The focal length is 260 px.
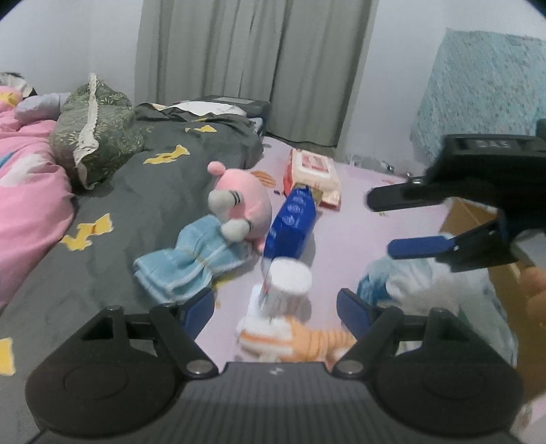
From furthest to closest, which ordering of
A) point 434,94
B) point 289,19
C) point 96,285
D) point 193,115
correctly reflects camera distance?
point 289,19 → point 434,94 → point 193,115 → point 96,285

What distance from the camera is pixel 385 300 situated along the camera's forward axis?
26.0cm

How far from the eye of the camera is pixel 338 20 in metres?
1.61

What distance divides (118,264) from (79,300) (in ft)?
0.19

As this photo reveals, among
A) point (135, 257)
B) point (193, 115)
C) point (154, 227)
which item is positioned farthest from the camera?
point (193, 115)

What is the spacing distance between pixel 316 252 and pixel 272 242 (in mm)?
116

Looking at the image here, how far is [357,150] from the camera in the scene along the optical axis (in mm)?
2059

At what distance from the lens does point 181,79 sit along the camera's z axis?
84.24 inches

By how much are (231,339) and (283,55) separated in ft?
7.76

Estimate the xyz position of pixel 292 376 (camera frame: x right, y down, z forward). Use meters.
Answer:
(0.004, 0.037, 0.055)

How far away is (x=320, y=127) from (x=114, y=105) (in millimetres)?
2029

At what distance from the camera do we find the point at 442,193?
119 millimetres

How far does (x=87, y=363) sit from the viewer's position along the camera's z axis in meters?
0.05

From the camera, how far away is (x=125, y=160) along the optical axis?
418mm

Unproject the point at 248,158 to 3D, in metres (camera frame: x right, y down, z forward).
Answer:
(-0.057, -0.148, 0.517)

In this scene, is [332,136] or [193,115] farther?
[332,136]

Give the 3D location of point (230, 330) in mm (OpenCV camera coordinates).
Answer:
(-46, 103, 241)

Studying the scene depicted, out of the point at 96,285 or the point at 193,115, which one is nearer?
the point at 96,285

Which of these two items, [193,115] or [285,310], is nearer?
[285,310]

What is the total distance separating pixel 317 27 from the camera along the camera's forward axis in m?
1.68

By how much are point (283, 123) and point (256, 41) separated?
0.85 m

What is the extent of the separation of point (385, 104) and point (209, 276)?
209.2 centimetres

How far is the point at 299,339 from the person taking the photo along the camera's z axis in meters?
0.22
